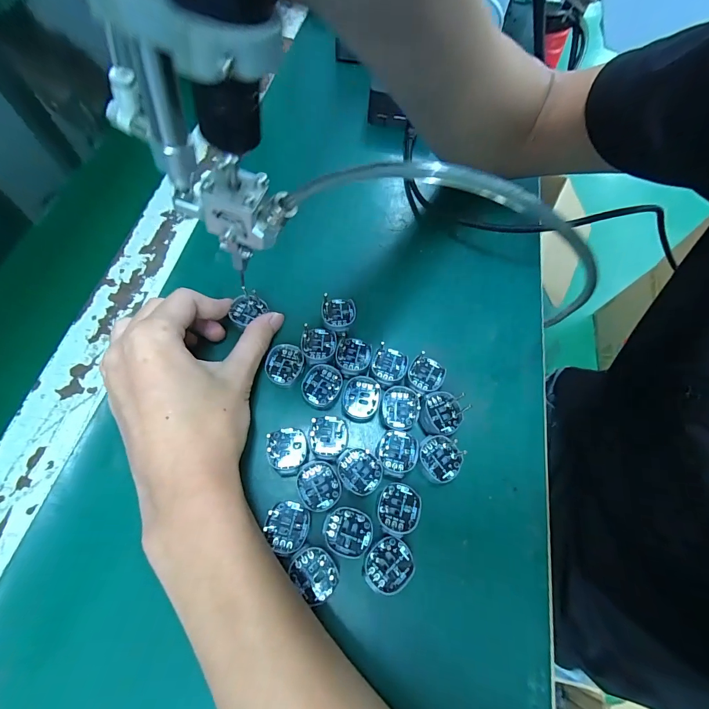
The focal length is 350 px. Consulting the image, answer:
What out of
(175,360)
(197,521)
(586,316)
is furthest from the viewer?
(586,316)

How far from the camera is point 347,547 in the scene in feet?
0.651

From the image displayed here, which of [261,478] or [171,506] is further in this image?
[261,478]

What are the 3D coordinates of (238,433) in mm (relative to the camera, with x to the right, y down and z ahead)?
(-64, 44, 195)

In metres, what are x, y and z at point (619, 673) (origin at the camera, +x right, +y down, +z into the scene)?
(0.244, 0.294, 0.325)

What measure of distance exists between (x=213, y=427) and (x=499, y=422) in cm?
17.9

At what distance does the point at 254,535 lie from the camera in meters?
0.172

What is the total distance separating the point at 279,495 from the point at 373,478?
5.6 centimetres

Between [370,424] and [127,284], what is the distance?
214 mm

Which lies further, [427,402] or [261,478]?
[427,402]

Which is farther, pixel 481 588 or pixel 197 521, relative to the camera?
pixel 481 588

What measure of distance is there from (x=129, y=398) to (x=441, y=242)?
10.29 inches

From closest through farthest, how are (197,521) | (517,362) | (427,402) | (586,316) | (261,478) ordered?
(197,521) < (261,478) < (427,402) < (517,362) < (586,316)

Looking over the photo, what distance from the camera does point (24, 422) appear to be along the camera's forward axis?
22.5 cm

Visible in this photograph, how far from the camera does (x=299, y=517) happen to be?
203 millimetres

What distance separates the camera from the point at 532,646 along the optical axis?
19.2cm

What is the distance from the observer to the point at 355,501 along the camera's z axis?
0.684 ft

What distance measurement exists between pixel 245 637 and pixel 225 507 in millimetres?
52

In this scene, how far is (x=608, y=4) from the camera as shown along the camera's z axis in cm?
37.7

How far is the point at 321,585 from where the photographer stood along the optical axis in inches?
7.50

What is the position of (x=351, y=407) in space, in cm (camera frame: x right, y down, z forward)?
(-0.2, 3.5, 23.3)

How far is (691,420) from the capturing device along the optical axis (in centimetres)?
20.1

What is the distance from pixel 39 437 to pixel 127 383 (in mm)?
98
